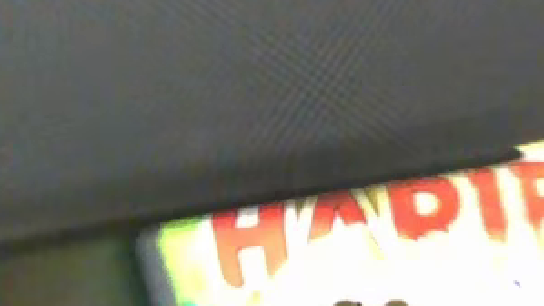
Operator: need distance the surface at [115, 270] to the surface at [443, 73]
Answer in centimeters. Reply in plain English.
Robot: Measured in 3D, the distance from the surface at [115, 270] to the surface at [443, 73] is 9.9 centimeters.
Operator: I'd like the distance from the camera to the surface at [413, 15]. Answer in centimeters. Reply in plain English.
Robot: The estimated depth of the surface at [413, 15] from the camera is 14.2 centimeters.
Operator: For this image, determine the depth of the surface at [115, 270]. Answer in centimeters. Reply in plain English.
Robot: The range from the camera to the surface at [115, 270] is 16.4 centimeters.
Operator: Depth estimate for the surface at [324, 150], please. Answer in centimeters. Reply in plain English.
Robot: Along the camera's viewing axis, the surface at [324, 150] is 14.6 centimeters out.
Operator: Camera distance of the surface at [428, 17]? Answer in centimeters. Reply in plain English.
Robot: The distance from the camera to the surface at [428, 17] is 14.2 centimeters.
